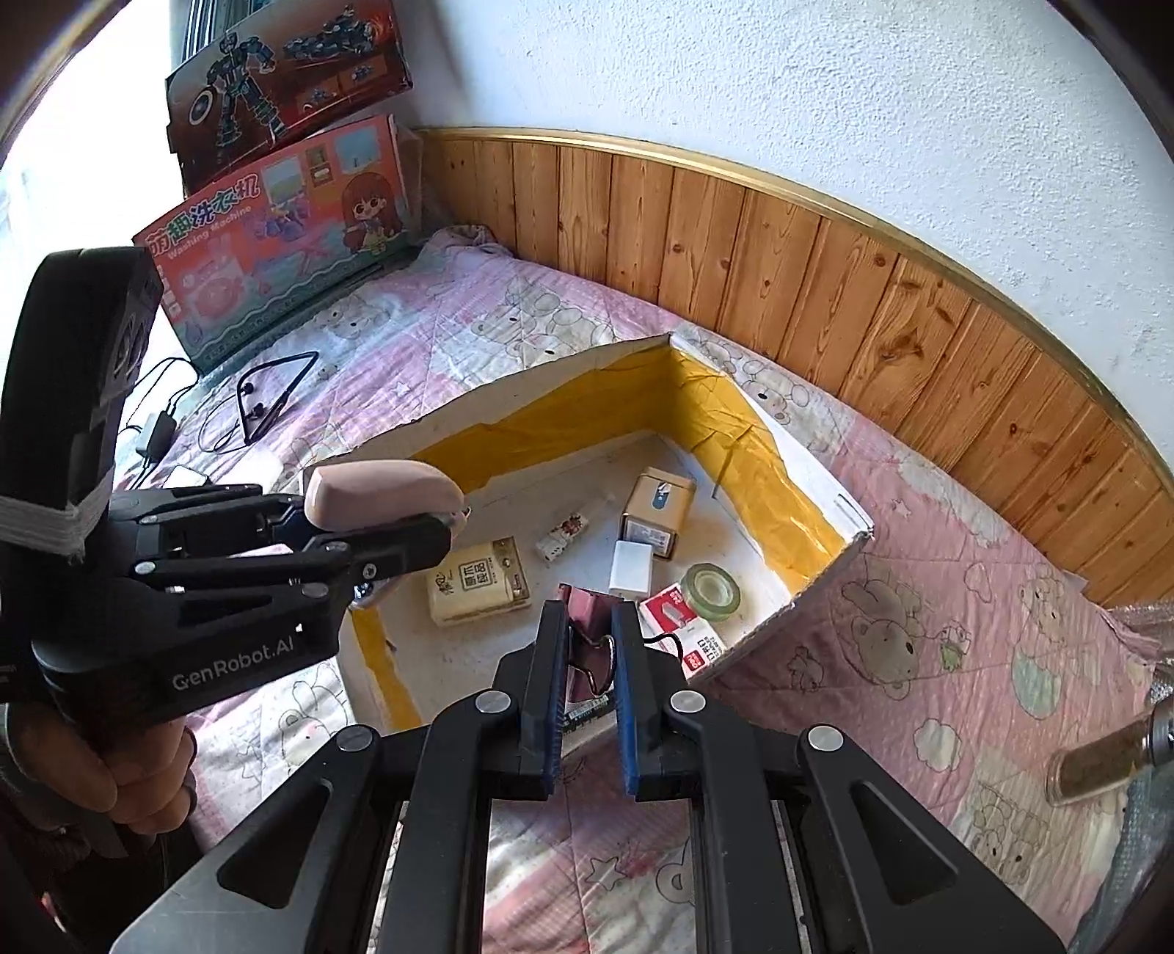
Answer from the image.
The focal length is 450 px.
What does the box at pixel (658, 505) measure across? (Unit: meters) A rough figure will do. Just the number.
0.04
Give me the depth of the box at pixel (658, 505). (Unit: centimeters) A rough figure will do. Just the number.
33
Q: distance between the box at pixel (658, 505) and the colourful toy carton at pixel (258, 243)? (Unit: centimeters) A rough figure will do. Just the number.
73
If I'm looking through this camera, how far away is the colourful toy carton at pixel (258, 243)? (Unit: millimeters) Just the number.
491
